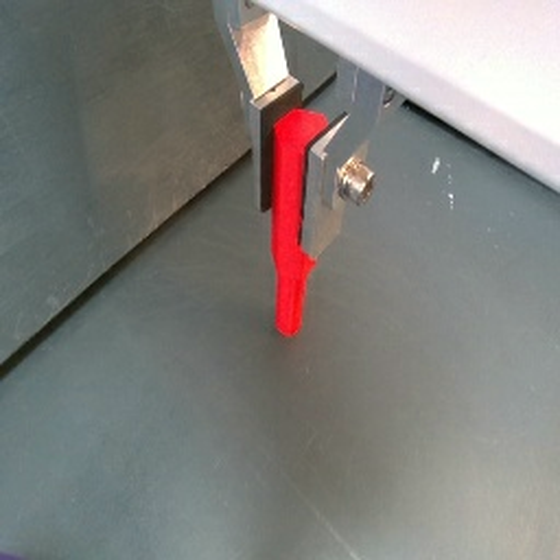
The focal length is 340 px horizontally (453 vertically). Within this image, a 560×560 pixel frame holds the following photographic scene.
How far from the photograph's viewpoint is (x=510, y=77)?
6.1cm

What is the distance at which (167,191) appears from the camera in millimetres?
232

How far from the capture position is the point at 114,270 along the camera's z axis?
0.726 feet

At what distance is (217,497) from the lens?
160mm

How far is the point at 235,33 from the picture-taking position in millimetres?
121

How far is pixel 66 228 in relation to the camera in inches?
7.78

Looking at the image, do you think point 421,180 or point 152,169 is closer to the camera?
point 152,169

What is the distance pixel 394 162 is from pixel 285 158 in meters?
0.173

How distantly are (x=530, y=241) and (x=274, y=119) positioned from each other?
0.209 m

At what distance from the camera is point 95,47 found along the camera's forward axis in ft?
0.673

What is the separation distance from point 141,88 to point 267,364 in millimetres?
156

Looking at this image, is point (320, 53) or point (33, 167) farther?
point (320, 53)

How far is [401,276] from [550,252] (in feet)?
0.357

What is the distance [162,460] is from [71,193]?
0.415ft

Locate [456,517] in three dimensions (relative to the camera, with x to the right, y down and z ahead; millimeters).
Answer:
(85, 82, 157)

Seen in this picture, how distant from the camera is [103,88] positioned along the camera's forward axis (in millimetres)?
208

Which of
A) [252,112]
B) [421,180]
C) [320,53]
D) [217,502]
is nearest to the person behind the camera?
[252,112]

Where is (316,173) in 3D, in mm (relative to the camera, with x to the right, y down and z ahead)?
(16, -30, 125)

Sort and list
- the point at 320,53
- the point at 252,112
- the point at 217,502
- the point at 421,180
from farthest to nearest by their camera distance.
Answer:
1. the point at 320,53
2. the point at 421,180
3. the point at 217,502
4. the point at 252,112

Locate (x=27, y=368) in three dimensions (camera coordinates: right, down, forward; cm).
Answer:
(-13.7, 3.6, 18.9)

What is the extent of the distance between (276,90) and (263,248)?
0.105 m

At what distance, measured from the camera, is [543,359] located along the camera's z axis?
196mm
